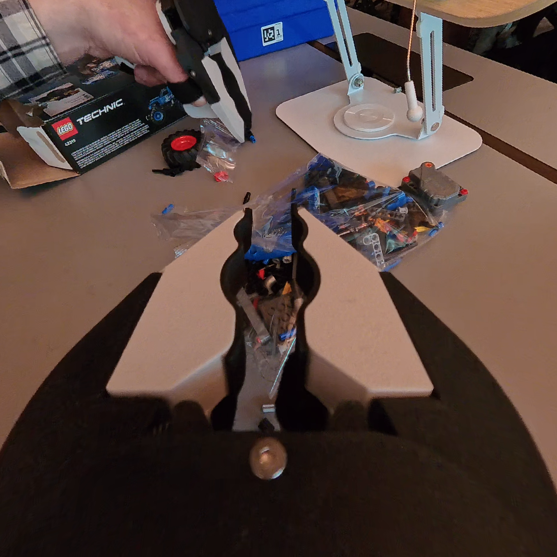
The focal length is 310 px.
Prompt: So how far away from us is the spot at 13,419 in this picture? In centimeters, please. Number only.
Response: 23

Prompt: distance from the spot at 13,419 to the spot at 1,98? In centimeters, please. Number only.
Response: 30

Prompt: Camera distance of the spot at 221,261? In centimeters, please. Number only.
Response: 10

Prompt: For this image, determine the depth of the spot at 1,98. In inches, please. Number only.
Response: 11

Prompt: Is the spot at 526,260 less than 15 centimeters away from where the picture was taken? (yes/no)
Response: No

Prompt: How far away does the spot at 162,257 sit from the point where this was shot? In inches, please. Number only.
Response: 12

